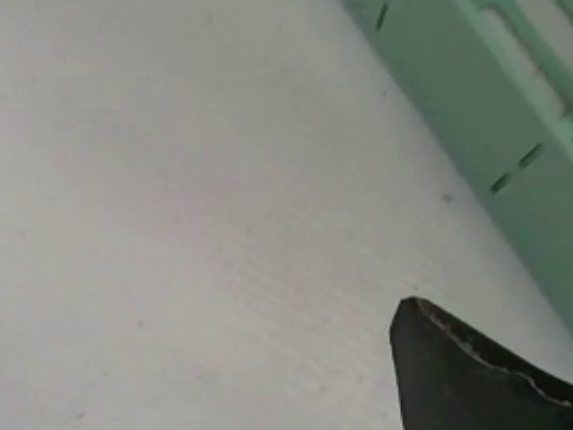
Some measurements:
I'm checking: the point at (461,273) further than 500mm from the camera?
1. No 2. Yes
1
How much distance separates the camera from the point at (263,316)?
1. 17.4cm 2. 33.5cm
2
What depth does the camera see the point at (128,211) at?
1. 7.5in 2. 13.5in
2
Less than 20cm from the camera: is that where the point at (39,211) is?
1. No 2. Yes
1
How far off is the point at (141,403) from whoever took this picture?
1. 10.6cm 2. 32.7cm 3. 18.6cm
2
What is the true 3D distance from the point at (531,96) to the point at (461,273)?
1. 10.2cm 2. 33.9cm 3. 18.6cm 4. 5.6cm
1
